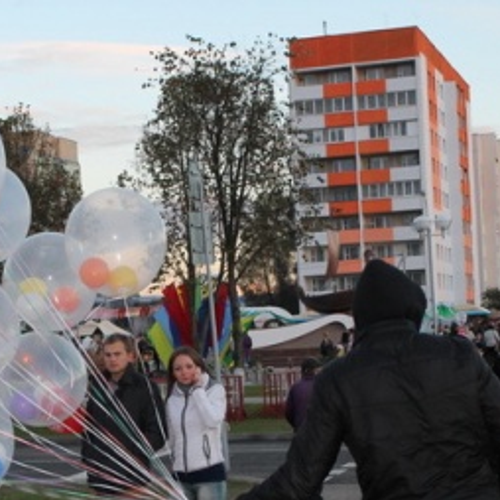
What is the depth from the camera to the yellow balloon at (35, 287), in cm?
890.6
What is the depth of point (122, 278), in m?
9.008
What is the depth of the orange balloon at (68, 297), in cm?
899.2
